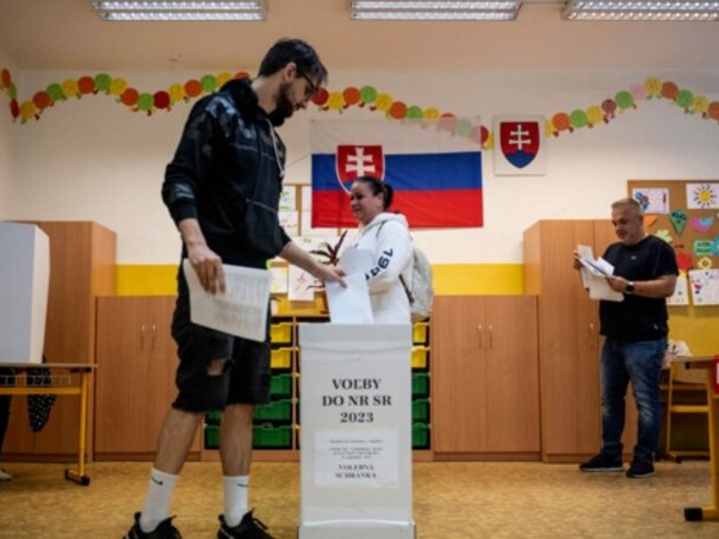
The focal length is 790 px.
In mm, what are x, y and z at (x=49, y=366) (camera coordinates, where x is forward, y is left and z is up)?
(3461, 1372, -430)

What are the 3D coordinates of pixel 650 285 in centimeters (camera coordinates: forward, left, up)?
(423, -155, -9)

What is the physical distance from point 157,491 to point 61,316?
3.19 m

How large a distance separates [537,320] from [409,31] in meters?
2.02

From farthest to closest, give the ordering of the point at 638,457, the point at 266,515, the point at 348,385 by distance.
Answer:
the point at 638,457, the point at 266,515, the point at 348,385

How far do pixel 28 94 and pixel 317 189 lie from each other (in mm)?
2207

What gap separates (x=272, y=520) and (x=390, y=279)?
3.28ft

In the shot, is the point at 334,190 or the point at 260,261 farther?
the point at 334,190

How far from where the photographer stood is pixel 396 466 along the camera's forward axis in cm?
222

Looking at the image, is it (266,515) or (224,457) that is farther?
(266,515)

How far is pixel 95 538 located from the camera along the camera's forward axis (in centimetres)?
255

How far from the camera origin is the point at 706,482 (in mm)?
4033

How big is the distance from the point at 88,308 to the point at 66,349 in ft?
0.96

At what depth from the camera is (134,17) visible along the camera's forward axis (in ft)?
15.8

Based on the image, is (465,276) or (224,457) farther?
(465,276)

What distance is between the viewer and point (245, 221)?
216cm

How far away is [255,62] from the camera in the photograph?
18.3 feet

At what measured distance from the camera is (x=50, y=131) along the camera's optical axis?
222 inches

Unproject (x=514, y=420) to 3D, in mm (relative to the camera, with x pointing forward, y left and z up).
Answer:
(5017, -980, -954)

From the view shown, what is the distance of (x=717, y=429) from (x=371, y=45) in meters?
3.36

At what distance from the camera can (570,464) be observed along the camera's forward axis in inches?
193

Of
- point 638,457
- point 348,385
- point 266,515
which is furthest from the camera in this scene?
point 638,457

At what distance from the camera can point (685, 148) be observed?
18.8ft
